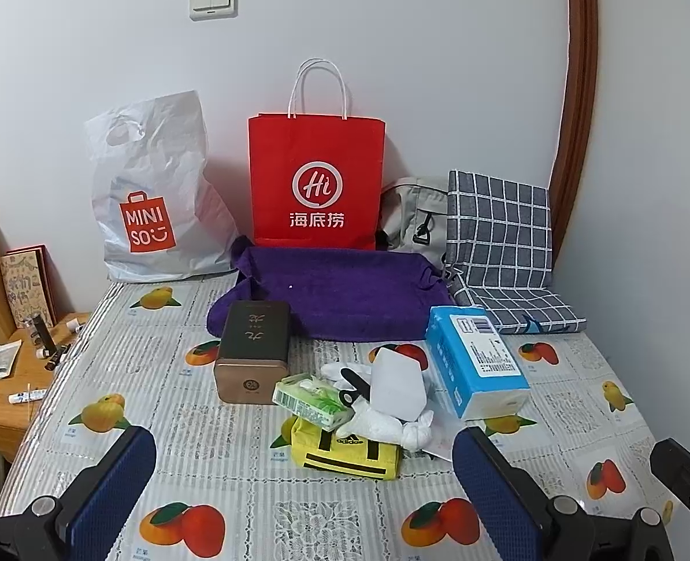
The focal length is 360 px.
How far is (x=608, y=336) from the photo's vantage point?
2.103ft

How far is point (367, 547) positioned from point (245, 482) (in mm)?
134

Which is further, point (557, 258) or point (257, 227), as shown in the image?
point (557, 258)

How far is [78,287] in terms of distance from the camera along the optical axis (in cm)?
72.7

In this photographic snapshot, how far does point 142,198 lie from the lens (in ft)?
1.540

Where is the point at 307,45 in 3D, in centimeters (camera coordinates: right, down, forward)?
(-5.6, -45.4, 57.3)

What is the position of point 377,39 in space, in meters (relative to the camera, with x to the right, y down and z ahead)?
(0.078, -0.478, 0.584)

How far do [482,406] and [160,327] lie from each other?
0.458 metres

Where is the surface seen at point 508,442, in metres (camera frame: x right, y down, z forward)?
(0.201, 0.183, 0.360)

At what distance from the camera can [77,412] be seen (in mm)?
318

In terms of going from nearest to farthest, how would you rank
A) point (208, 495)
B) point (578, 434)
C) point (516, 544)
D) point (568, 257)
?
point (516, 544), point (208, 495), point (578, 434), point (568, 257)

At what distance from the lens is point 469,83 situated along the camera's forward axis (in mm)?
648

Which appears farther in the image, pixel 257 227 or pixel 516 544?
pixel 257 227

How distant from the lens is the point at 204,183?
1.719 feet

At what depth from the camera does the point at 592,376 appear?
1.567 feet

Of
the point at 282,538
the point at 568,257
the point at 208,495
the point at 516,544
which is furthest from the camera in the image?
the point at 568,257

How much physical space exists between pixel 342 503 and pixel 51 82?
3.032ft

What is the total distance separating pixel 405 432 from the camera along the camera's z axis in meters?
0.313

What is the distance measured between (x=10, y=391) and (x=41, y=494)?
48.2 centimetres

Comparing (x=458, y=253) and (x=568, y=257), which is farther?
(x=568, y=257)

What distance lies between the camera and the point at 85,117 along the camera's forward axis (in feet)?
1.782

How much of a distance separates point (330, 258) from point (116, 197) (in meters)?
0.391

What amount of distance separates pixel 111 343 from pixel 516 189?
768 millimetres
